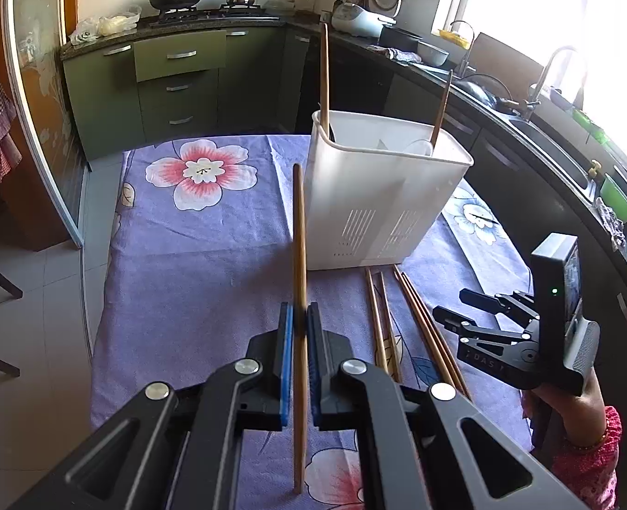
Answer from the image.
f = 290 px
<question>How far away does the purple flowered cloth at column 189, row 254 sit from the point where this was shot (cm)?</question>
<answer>29.3</answer>
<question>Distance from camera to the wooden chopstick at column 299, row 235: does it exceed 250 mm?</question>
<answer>No</answer>
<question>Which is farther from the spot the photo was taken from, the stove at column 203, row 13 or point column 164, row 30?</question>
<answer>stove at column 203, row 13</answer>
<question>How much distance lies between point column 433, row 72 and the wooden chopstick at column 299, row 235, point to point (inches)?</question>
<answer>44.8</answer>
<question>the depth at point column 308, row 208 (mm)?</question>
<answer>245</answer>
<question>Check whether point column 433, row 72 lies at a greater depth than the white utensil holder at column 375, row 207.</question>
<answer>Yes</answer>
